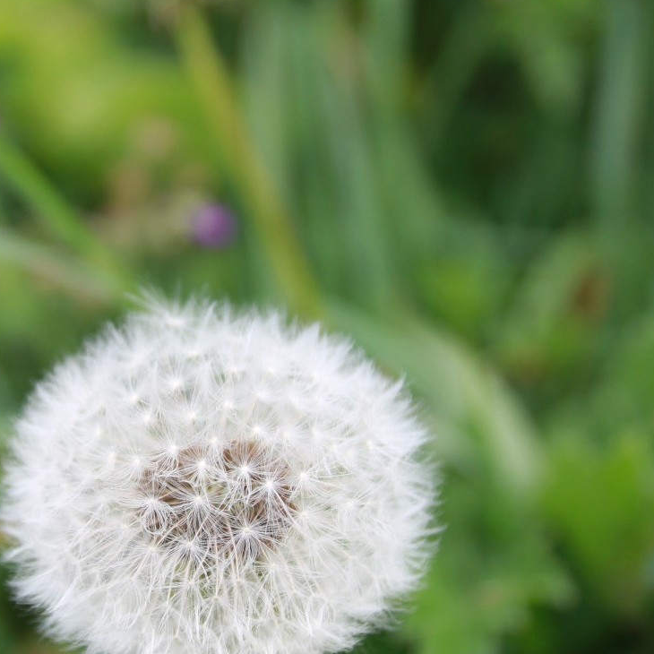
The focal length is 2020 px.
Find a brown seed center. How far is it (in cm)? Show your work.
Pixel: (218, 503)
Endpoints: (142, 503), (295, 506)
Size in pixels = sqrt((295 - 142)^2 + (506 - 503)^2) = 153 px
True size ≈ 1.6 cm
Depth = focal length * true size / size in pixels = 2020 * 1.6 / 153 = 21.1 cm
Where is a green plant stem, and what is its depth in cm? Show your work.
Pixel: (243, 161)
Endpoints: (181, 0), (313, 319)
Size in pixels = sqrt((313 - 181)^2 + (319 - 0)^2) = 345 px
True size ≈ 5.6 cm
Depth = focal length * true size / size in pixels = 2020 * 5.6 / 345 = 32.8 cm
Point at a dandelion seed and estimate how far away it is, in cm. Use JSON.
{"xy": [216, 499], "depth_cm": 20.7}
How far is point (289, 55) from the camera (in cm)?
44.1
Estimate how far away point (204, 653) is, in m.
0.199
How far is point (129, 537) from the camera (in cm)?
20.7
